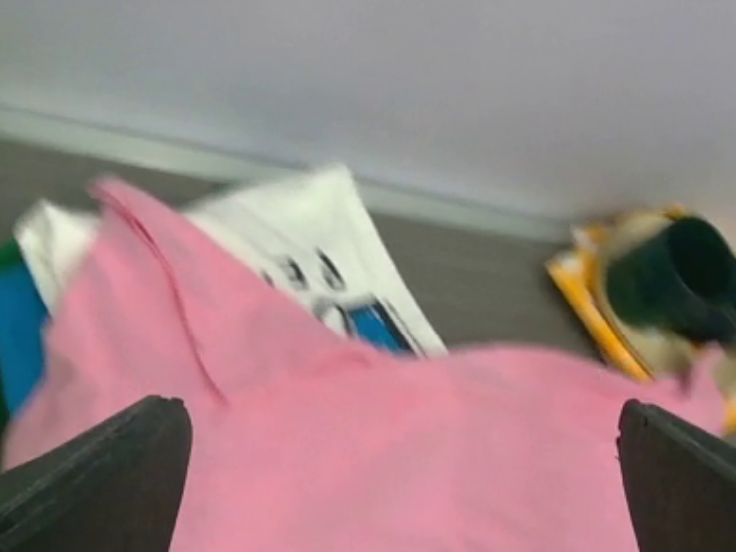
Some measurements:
* **deeper object, point (x=706, y=513) vs point (x=318, y=76):** Point (x=318, y=76)
* **point (x=468, y=50) camera distance:** 529 mm
* **less depth (point (x=390, y=399) vs point (x=629, y=123)):** Point (x=390, y=399)
* **camera depth of point (x=697, y=511):** 104 mm
